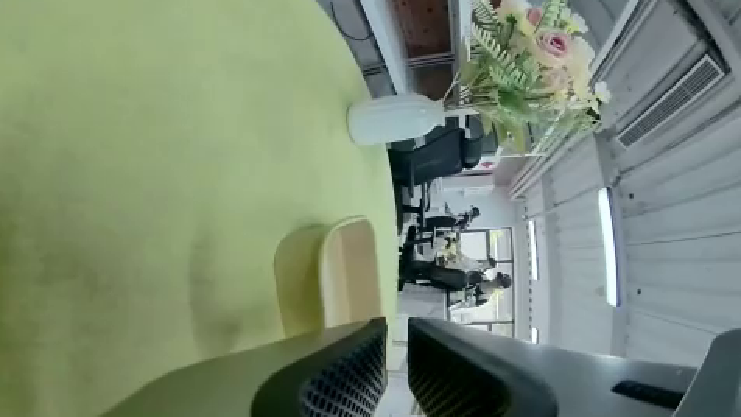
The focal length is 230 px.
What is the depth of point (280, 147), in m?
0.183
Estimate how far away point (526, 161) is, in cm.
442.3
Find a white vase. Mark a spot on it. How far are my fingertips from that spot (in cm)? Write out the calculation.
Where the fingertips would meet: at (410, 317), depth ≈ 11.0 cm
White vase: at (400, 117), depth ≈ 29.3 cm
Forward = object depth − fingertip depth = 29.3 − 11.0 = 18.3 cm
Right of the fingertips ≈ 0.1 cm
Down from the fingertips ≈ -17.3 cm
Straight-line distance = √(forward² + right² + down²) = √(18.3² + 0.1² + (-17.3)²) = 25.2 cm
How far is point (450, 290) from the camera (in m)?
2.231
